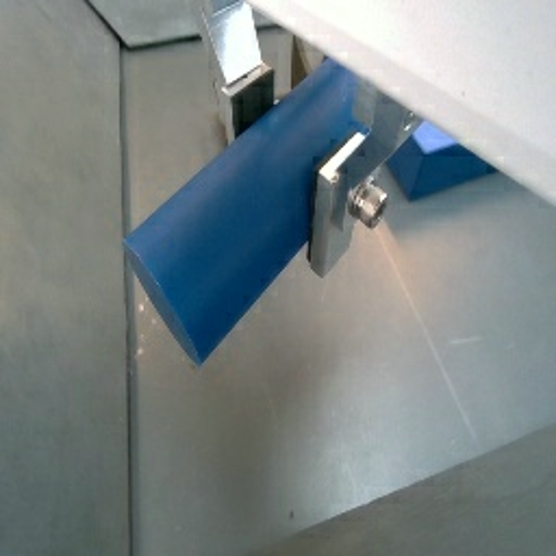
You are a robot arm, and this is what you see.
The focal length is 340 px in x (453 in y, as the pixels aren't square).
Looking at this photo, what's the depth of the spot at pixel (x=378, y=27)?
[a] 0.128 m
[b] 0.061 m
[b]
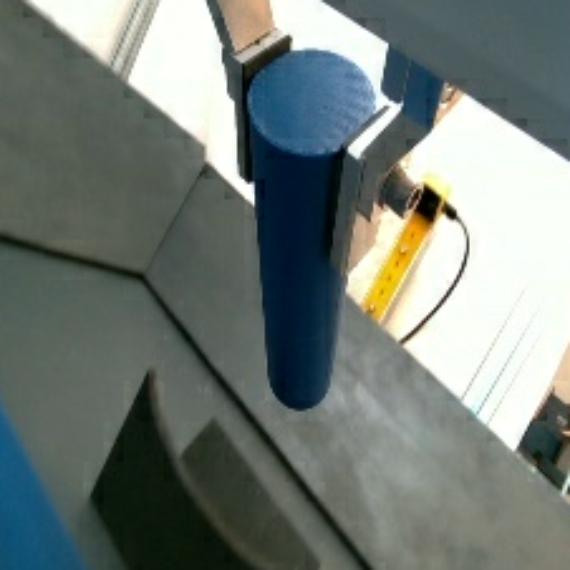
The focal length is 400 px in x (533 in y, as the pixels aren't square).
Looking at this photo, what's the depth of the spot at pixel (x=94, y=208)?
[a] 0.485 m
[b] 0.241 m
[a]
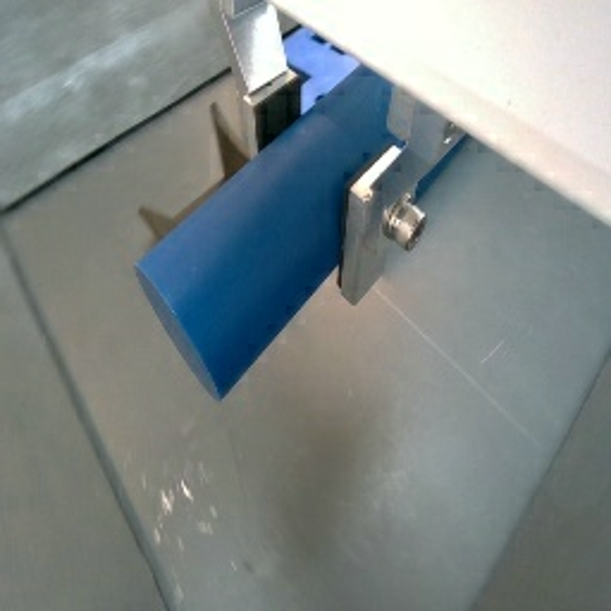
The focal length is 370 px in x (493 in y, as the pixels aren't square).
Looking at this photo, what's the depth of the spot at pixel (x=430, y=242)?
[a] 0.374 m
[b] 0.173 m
[a]
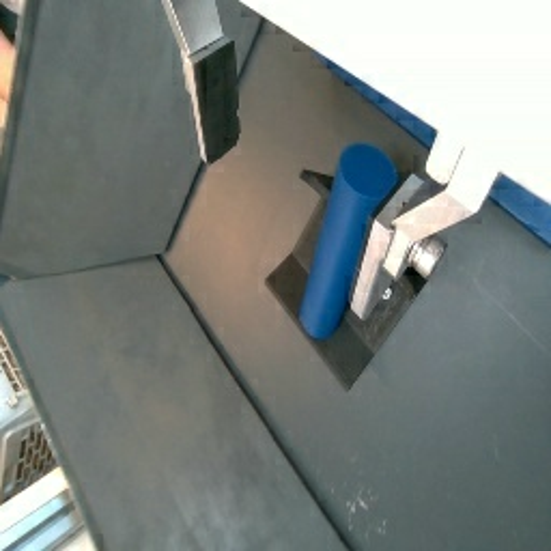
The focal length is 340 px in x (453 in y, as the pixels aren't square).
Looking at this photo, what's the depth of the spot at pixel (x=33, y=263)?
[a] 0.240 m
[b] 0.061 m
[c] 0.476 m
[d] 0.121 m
[c]
